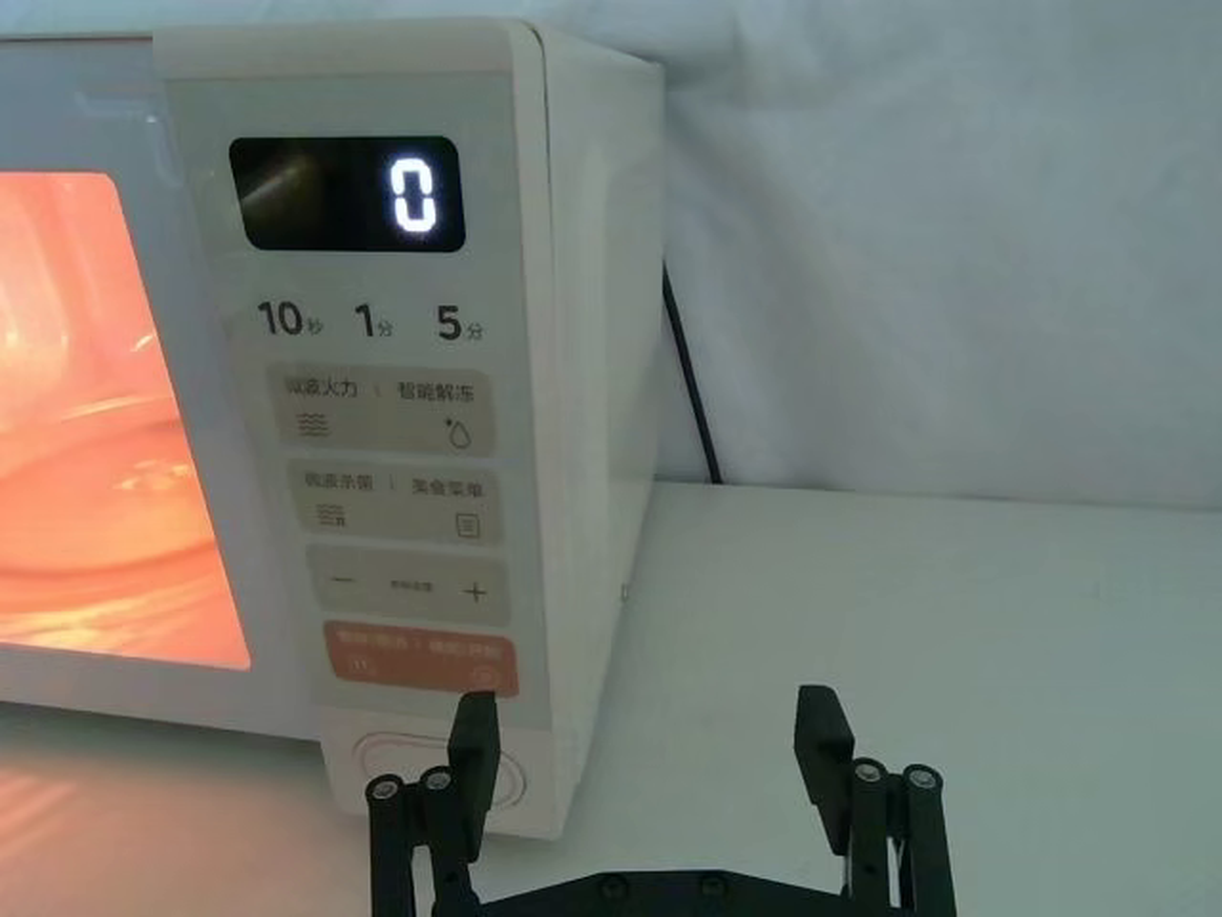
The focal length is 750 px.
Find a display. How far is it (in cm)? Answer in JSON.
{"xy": [411, 197], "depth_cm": 15.9}
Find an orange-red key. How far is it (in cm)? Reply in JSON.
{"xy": [417, 661], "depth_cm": 21.7}
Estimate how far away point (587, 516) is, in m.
0.237
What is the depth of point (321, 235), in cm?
16.5
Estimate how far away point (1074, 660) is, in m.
0.340
